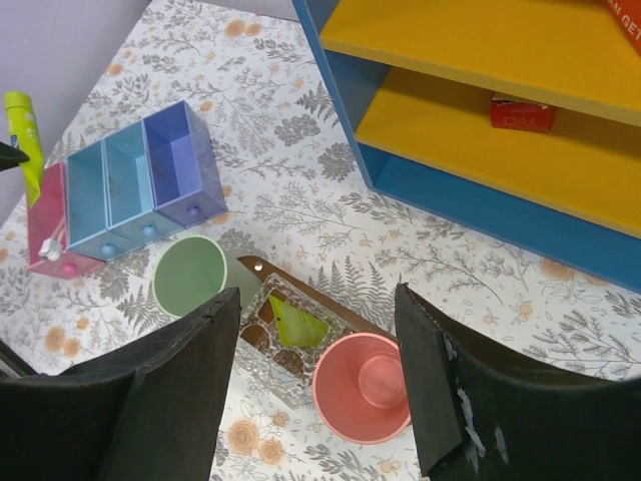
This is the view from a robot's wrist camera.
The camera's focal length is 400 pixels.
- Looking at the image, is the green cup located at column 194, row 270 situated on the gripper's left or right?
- Left
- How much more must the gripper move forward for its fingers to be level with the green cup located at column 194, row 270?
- 8 inches
